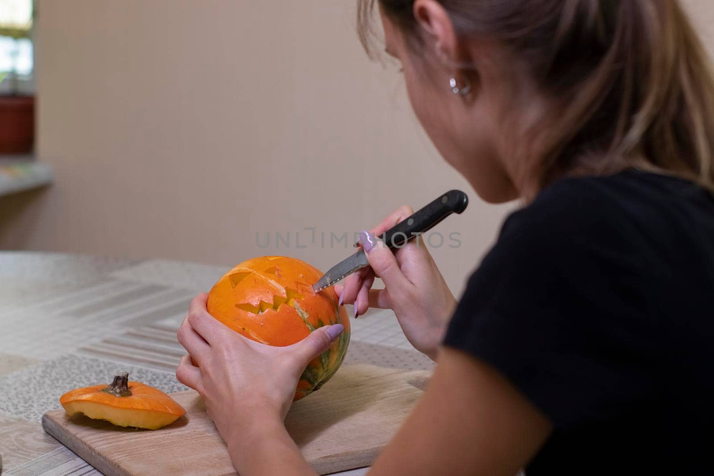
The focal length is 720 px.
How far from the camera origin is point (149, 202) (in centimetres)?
298

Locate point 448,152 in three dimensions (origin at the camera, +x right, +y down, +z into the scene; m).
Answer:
(0.09, -0.09, 0.74)

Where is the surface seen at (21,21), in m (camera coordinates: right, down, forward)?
(-1.62, -1.05, 3.47)

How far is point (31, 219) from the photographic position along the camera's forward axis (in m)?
3.32

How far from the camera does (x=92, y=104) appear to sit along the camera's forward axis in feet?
10.1

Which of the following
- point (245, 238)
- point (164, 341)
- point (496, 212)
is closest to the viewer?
point (164, 341)

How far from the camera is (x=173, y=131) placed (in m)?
2.87

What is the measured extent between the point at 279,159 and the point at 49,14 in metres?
1.37

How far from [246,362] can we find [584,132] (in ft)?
1.62

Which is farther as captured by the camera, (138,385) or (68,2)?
(68,2)

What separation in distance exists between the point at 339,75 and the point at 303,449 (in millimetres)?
1776

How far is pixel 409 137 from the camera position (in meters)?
2.36

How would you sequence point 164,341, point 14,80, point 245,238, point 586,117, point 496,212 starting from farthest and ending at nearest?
point 14,80 > point 245,238 > point 496,212 > point 164,341 > point 586,117

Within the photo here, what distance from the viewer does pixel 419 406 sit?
0.56m

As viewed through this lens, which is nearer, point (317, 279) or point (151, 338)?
point (317, 279)

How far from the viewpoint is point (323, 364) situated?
37.4 inches

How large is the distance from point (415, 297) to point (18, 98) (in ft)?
10.2

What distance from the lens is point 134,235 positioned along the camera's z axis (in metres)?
3.05

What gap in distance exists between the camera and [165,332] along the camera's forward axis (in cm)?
135

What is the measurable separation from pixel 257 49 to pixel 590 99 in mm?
2180

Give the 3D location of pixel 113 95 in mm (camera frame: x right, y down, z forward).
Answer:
(-1021, -596, 3016)

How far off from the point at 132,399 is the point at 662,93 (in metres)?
0.68

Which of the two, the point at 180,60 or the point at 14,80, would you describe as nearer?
the point at 180,60
